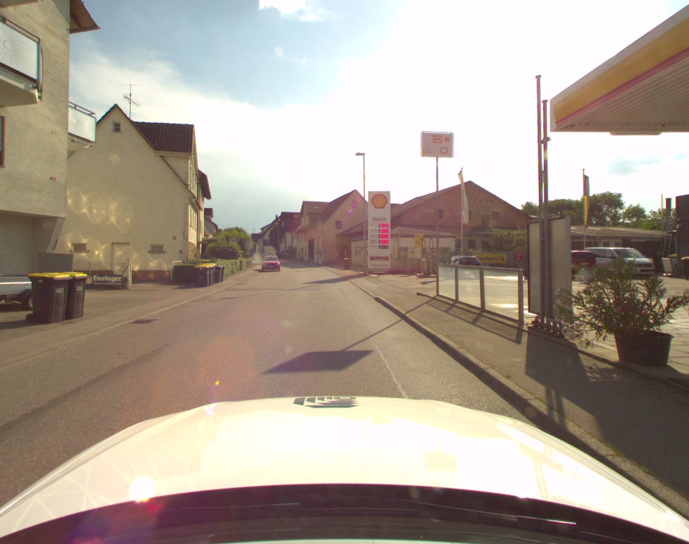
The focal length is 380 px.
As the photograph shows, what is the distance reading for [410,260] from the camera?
99.2 feet

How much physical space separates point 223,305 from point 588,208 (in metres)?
29.5

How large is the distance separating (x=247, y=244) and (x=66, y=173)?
79.9 feet

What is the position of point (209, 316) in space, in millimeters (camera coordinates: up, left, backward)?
(-1127, 3494, -9731)

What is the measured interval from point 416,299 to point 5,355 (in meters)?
9.60

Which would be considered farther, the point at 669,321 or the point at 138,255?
the point at 138,255

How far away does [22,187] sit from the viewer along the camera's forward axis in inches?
407

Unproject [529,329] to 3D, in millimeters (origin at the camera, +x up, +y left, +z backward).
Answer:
(-948, -3089, -6796)

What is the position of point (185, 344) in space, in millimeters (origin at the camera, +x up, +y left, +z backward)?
(-1237, 2775, -6556)

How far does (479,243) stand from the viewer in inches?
1594

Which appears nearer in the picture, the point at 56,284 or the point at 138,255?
the point at 56,284

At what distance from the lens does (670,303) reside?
15.7 feet

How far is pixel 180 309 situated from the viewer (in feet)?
37.3

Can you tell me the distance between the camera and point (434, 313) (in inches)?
360

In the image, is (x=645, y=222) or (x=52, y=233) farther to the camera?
(x=645, y=222)

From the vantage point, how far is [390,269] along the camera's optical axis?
29553 millimetres

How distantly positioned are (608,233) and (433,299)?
46247 millimetres

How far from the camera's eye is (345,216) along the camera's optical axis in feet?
187

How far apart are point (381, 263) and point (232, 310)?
19.4 m

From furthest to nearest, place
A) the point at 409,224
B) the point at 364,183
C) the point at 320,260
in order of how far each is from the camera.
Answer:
the point at 320,260 > the point at 409,224 > the point at 364,183

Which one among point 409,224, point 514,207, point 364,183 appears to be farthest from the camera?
point 514,207

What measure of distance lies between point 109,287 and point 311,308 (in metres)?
10.9

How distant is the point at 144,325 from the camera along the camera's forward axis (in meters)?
8.62
